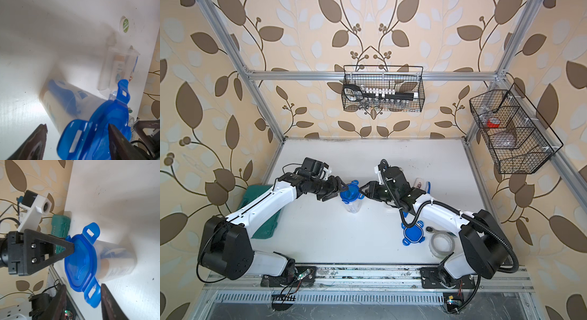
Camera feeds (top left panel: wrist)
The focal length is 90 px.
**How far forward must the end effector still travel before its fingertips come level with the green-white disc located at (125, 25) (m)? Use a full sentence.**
Moving straight along its axis, the tool tip reaches the level of the green-white disc located at (125, 25) after 0.296 m.

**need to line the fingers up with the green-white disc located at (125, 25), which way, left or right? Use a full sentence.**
Relative to my fingers, the green-white disc located at (125, 25) is on my right.

